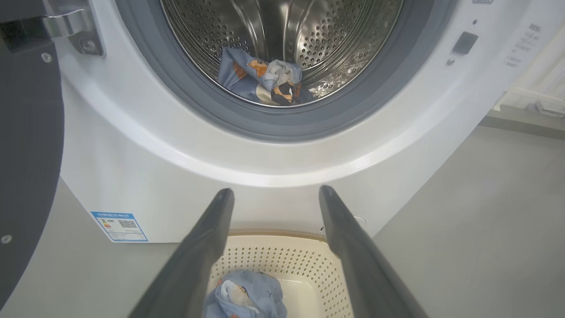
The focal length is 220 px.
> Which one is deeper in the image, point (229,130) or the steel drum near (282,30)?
the steel drum near (282,30)
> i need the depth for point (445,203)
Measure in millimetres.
678 mm
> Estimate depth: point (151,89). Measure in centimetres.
23.9 cm
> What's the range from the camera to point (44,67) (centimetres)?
15.6 cm
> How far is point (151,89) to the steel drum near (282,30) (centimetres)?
38.0 cm
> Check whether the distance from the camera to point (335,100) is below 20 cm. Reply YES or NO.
NO
